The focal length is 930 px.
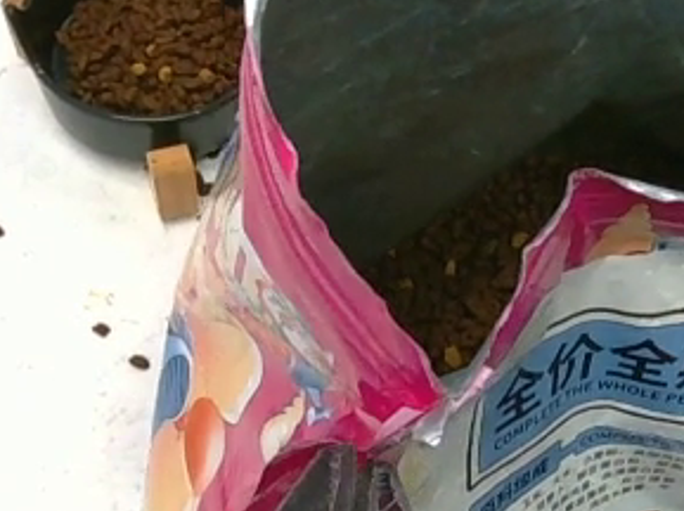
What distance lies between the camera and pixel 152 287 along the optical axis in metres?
0.477

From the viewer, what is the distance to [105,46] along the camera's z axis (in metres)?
0.496

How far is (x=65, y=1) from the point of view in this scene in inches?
20.19

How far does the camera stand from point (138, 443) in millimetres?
436

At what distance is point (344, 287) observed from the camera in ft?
0.463

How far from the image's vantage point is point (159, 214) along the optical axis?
48.4 cm

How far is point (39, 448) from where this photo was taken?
17.03 inches

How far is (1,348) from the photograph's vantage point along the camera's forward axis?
45.6 centimetres

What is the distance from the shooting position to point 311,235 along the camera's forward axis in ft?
0.467
